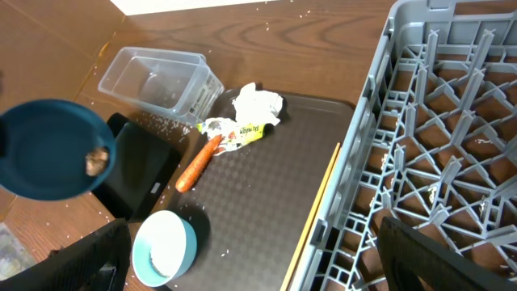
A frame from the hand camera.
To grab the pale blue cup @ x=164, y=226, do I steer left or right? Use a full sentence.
In this image, the pale blue cup @ x=164, y=226 sits on the gripper's left.
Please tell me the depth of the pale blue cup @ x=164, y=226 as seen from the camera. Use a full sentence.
The distance from the camera to the pale blue cup @ x=164, y=226 is 18.7in.
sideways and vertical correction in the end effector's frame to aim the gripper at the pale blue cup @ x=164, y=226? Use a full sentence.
The sideways and vertical offset from the gripper's axis to the pale blue cup @ x=164, y=226 is 6.7in left and 10.4in down.
